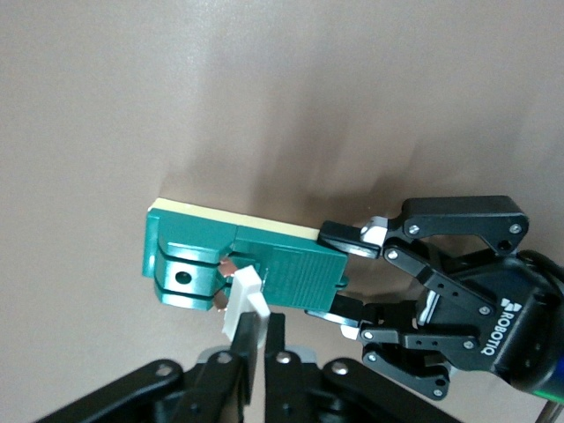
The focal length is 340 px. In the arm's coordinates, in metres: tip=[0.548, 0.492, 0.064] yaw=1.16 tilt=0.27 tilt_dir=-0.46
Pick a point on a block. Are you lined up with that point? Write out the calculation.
Block: pixel (265, 264)
Spot straight below the gripper: (265, 288)
Error right in the picture ≈ 0.001 m
Error up in the picture ≈ 0.016 m
Picture right, in the arm's axes = (cos(yaw), sin(yaw)) = (cos(1.16), sin(1.16)) = (0.399, 0.917)
Picture up, in the arm's axes = (-sin(yaw), cos(yaw)) = (-0.917, 0.399)
Move = error right · picture right + error up · picture up = 0.001 · (0.399, 0.917) + 0.016 · (-0.917, 0.399) = (-0.014, 0.007) m
Goal = tip + move = (0.548, 0.492) + (-0.014, 0.007) = (0.534, 0.499) m
Length of the move = √((-0.014)² + 0.007²) = 0.016 m
Lined up (within 0.02 m)? 0.016 < 0.02, so yes
